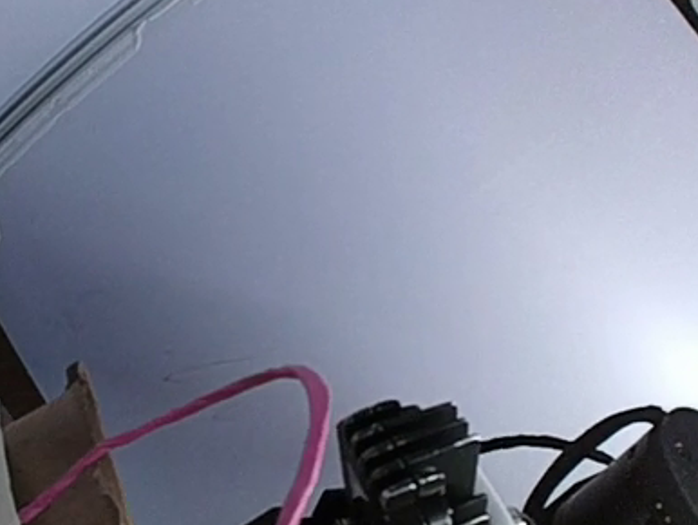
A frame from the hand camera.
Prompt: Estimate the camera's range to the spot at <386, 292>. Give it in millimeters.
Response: 689 mm

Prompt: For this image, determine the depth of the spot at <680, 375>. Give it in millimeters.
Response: 651 mm

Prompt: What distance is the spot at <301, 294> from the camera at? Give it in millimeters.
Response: 697 mm

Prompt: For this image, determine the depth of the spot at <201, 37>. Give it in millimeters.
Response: 719 mm

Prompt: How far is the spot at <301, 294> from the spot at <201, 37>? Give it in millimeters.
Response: 348 mm

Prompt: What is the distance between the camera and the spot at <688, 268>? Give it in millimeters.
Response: 656 mm

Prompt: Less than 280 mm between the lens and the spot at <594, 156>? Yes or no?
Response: no

